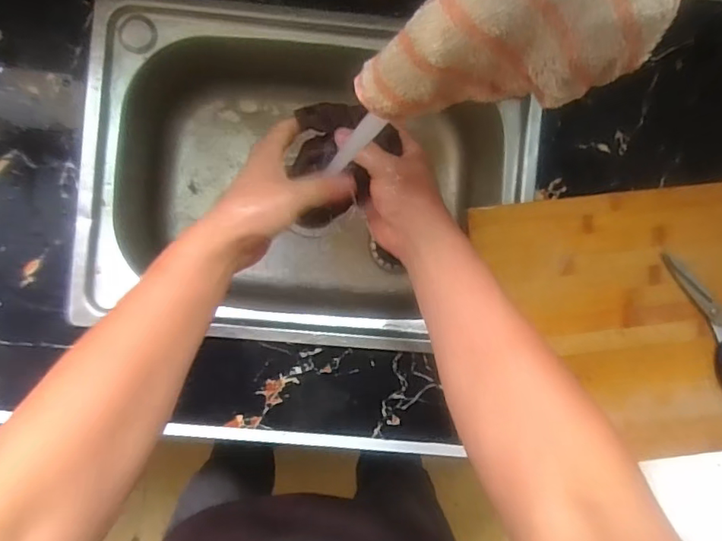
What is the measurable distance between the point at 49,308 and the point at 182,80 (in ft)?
1.023

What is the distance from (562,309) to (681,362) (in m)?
0.140

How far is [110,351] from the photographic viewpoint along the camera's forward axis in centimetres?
34.0

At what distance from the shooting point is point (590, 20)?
25.6cm

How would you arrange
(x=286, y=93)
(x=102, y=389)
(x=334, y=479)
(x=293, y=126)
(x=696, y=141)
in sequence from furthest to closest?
1. (x=334, y=479)
2. (x=286, y=93)
3. (x=696, y=141)
4. (x=293, y=126)
5. (x=102, y=389)

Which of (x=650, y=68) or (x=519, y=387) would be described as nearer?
(x=519, y=387)

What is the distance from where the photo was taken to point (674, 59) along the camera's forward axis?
0.593 meters

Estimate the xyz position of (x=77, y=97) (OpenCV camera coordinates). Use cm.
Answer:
(-27.7, -16.9, 52.9)

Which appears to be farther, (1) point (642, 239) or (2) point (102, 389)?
(1) point (642, 239)

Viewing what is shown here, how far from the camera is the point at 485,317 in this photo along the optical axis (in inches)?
15.53

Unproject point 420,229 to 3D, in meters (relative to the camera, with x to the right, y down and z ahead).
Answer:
(0.049, -0.034, 0.453)

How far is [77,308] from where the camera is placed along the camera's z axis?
546 millimetres

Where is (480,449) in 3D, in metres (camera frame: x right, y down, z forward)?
(0.081, 0.121, 0.377)

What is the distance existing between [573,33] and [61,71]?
48.2 centimetres

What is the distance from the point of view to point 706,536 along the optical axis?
54.55 inches

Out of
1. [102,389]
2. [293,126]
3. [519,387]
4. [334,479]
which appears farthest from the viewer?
[334,479]

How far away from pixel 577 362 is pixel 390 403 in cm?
20.1

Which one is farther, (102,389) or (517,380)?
(517,380)

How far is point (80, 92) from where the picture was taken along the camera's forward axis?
1.733ft

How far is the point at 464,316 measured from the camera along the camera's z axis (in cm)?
40.7

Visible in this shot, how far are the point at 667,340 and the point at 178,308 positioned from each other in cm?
49.7

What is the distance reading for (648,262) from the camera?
58.3 cm

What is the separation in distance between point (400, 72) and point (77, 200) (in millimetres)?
384
